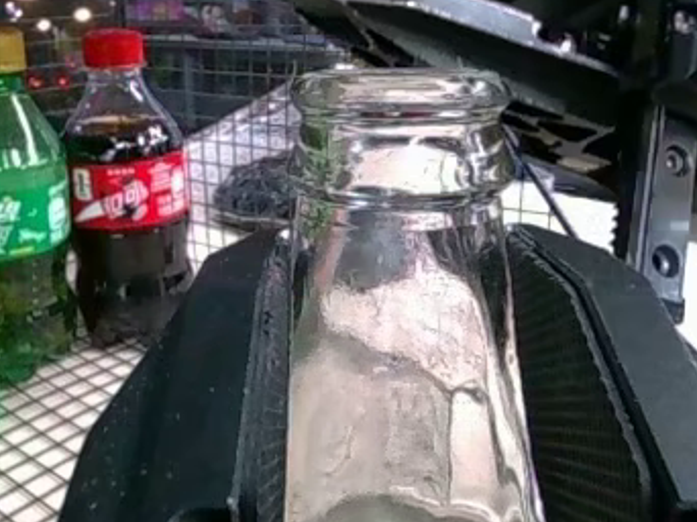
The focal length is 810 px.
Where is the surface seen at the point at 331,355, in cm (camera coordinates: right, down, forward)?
(-0.2, 1.2, 10.7)

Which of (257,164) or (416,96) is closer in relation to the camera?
(416,96)

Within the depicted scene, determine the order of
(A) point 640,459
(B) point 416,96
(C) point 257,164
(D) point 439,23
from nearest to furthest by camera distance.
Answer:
(A) point 640,459
(B) point 416,96
(D) point 439,23
(C) point 257,164

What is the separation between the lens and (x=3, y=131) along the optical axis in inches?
13.45

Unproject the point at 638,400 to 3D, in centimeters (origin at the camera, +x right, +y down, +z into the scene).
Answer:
(2.3, 1.1, 6.7)

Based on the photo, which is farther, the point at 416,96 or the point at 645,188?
the point at 645,188

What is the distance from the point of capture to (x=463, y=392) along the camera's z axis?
0.337ft

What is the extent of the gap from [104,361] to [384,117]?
0.338m

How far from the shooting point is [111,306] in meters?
0.403

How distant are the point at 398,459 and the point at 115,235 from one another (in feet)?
1.001

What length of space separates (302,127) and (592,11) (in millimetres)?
76

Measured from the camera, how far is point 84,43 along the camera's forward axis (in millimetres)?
372

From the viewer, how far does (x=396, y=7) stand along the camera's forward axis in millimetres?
126

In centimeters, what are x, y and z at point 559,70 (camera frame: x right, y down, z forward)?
(3.8, -3.4, 14.3)

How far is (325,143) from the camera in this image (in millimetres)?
103

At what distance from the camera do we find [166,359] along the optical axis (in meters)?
0.076

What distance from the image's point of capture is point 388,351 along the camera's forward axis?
104mm

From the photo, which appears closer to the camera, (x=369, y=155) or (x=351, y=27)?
(x=369, y=155)

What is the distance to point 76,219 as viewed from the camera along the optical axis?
1.253ft

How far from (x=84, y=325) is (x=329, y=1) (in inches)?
12.71

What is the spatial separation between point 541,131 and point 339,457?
3.25 inches

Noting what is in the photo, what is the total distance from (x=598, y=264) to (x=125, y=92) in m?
0.324

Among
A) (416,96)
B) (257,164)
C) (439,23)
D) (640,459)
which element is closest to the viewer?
(640,459)
